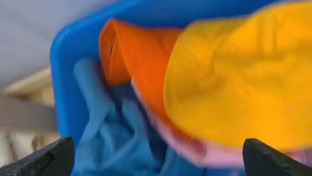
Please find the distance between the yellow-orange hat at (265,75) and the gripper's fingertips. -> About 0.201 m
